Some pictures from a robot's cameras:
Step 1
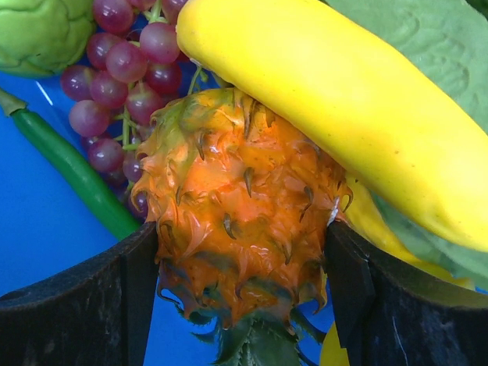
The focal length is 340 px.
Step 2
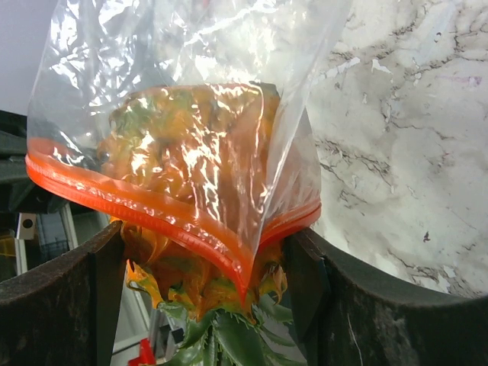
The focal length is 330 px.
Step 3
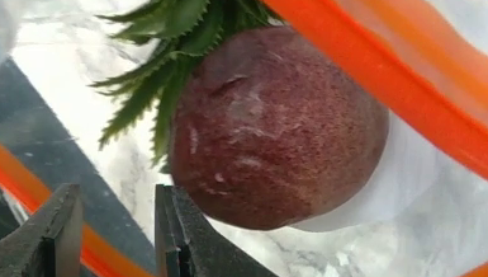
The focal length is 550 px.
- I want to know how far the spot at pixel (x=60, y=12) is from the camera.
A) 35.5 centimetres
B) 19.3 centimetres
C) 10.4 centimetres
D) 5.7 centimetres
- A) 35.5 centimetres
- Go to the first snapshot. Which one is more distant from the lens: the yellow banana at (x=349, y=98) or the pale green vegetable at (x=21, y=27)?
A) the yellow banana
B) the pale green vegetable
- B) the pale green vegetable
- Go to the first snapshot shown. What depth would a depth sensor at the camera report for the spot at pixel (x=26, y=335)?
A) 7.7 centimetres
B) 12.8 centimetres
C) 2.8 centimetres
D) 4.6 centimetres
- D) 4.6 centimetres
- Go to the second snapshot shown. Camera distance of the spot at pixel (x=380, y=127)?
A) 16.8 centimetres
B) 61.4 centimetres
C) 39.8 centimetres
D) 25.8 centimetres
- D) 25.8 centimetres
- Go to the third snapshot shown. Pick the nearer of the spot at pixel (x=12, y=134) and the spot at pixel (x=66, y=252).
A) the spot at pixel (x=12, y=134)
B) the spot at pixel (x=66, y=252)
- B) the spot at pixel (x=66, y=252)
